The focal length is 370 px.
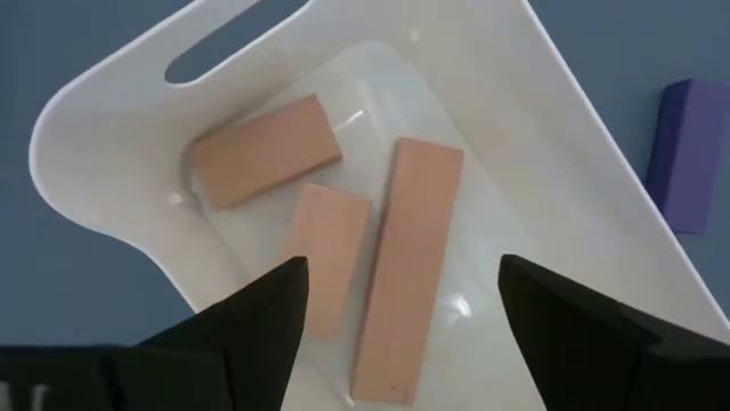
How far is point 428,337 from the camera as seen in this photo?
19.1 centimetres

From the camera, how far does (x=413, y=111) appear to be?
0.18 m

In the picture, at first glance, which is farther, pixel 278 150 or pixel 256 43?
pixel 278 150

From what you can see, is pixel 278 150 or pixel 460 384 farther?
pixel 460 384

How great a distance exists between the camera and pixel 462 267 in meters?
0.19

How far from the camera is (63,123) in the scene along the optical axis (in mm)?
98

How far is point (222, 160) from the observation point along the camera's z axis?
0.16 meters

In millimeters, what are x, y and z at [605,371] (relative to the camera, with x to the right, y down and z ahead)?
(42, 29, 65)

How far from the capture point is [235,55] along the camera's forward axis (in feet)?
0.41

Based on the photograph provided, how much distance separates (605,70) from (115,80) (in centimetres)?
22.0

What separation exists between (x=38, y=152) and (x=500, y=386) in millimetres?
217

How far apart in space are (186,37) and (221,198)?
0.08 m

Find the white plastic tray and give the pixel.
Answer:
[548,109]

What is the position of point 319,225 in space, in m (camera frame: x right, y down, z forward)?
(-0.019, 0.008, 0.150)

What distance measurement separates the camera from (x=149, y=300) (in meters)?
0.18

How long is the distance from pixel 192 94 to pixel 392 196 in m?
0.09

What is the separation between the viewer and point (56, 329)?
17.4cm

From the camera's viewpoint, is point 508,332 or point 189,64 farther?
point 508,332
